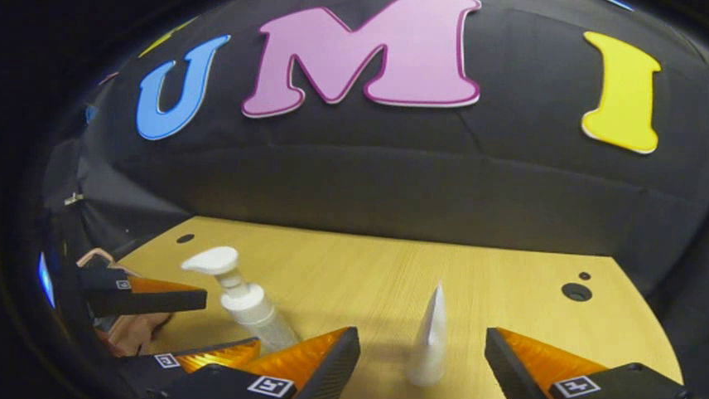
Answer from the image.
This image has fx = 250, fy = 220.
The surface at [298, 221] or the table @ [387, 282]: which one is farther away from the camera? surface at [298, 221]
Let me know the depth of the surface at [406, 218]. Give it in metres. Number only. 0.45
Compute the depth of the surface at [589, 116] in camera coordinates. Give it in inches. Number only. 9
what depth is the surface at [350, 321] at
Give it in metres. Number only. 0.29
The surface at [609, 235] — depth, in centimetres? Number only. 30
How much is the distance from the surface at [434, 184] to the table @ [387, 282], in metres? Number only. 0.19
